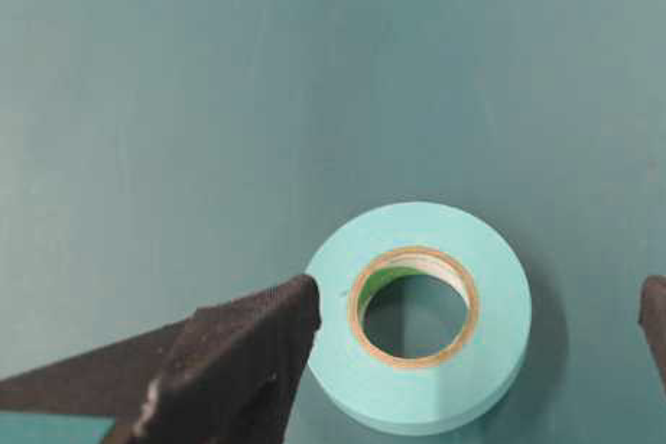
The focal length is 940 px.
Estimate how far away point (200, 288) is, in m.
0.23
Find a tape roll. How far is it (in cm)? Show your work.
Location: (428, 395)
Edge pixels: (416, 202), (423, 434)
Span in the image = sqrt((423 - 416)^2 + (434 - 202)^2) = 232 px
True span ≈ 5.5 cm
Depth = focal length * true span / span in the image = 940 * 5.5 / 232 = 22.3 cm
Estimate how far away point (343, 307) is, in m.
0.21
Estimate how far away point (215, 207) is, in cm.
23.7
